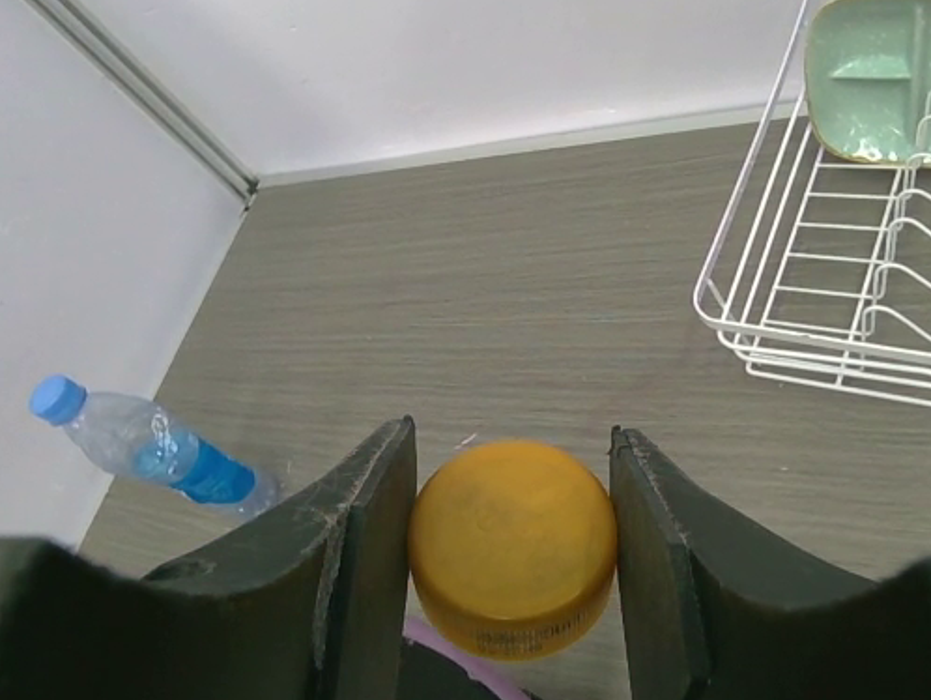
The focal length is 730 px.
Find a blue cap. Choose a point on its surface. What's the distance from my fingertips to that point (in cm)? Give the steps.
Where the fingertips would meet: pixel (516, 445), depth ≈ 14.9 cm
Blue cap: pixel (60, 395), depth ≈ 50.7 cm
Ahead = object depth - fingertip depth = 50.7 - 14.9 = 35.8 cm
Right of the fingertips ≈ -32.5 cm
Down from the fingertips ≈ 0.9 cm
Total distance = sqrt(ahead^2 + right^2 + down^2) = sqrt(35.8^2 + (-32.5)^2 + 0.9^2) = 48.4 cm
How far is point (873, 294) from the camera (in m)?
0.51
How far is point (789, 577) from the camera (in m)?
0.07
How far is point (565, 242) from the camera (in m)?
0.68
